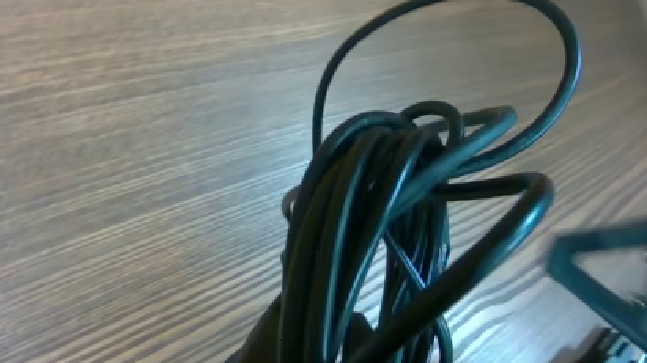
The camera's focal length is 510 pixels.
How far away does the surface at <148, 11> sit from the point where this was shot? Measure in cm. 30
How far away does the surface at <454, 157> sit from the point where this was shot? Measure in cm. 10
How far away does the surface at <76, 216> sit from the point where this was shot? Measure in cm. 26
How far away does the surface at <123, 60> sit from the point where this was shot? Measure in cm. 29
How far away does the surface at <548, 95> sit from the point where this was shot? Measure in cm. 54
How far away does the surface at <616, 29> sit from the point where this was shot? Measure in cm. 67
